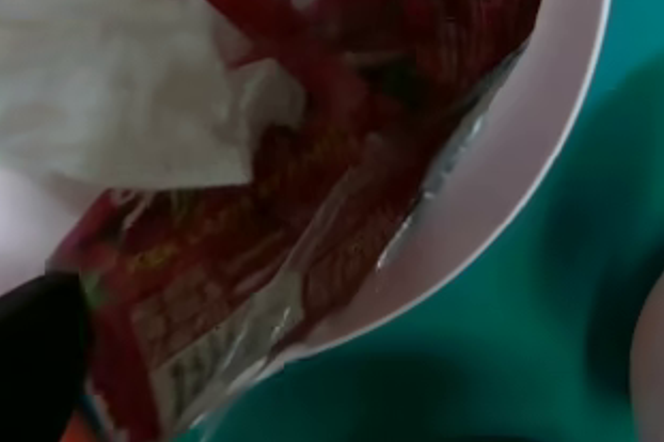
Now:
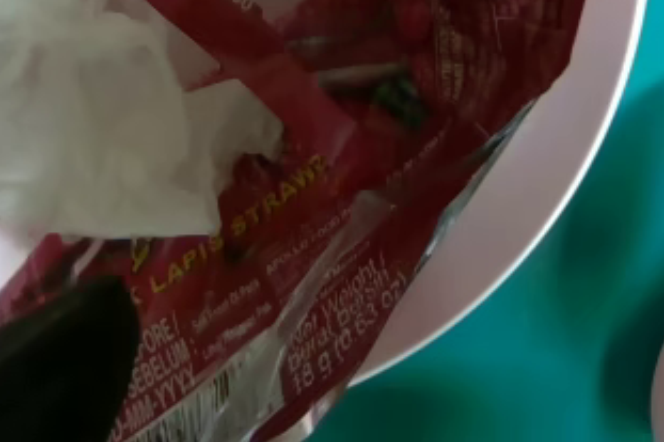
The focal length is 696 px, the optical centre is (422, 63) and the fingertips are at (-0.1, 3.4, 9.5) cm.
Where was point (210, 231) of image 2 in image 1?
[244, 183]
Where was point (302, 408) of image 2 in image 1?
[318, 318]
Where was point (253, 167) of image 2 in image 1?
[278, 138]
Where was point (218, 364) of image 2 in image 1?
[246, 297]
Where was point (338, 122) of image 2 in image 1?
[352, 90]
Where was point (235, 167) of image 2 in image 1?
[265, 135]
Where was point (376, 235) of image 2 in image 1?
[383, 187]
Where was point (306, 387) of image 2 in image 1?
[322, 304]
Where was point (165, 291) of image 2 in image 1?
[200, 242]
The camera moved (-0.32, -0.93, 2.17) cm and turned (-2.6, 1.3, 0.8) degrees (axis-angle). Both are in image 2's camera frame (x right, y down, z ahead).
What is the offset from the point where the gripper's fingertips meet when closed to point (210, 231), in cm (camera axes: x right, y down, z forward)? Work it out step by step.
In image 1: (244, 183)
Lens distortion: small
Without the rotation = (244, 183) rotated by (2.6, -1.3, -0.8) degrees = (230, 154)
Shift in y = 154 - 231 = -77 px
Pixels from centre = 154 - 63 = 91 px
Depth = (focal length · move down - pixels from centre · move ahead) / shift = (696 · (-0.93) - 91 · 2.17) / (-77) = (-647.28 - 197.47) / (-77) = -844.75 / (-77) = 11.0 cm
Right of the camera = (x - centre x) · depth / focal length = (210 - 422) · 11.0 / 696 = -3.4 cm
Down from the camera = (y - centre y) · depth / focal length = (231 - 63) · 11.0 / 696 = 2.7 cm
From the fingertips = (right, down, depth) - fingertips = (-3.4, 2.7, 11.0) - (-0.1, 3.4, 9.5) = (-3.3, -0.7, 1.5) cm
Between the fingers? no
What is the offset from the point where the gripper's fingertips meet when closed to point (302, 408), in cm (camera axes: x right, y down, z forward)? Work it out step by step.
In image 1: (318, 318)
Lens distortion: small
Without the rotation = (318, 318) rotated by (2.6, -1.3, -0.8) degrees = (307, 285)
Shift in y = 285 - 408 = -123 px
Pixels from centre = 285 - 63 = 222 px
Depth = (focal length · move down - pixels from centre · move ahead) / shift = (696 · (-0.93) - 222 · 2.17) / (-123) = (-647.28 - 481.74) / (-123) = -1129.02 / (-123) = 9.2 cm
Right of the camera = (x - centre x) · depth / focal length = (302 - 422) · 9.2 / 696 = -1.6 cm
Down from the camera = (y - centre y) · depth / focal length = (408 - 63) · 9.2 / 696 = 4.6 cm
From the fingertips = (right, down, depth) - fingertips = (-1.6, 4.6, 9.2) - (-0.1, 3.4, 9.5) = (-1.5, 1.2, -0.3) cm
Between the fingers? yes
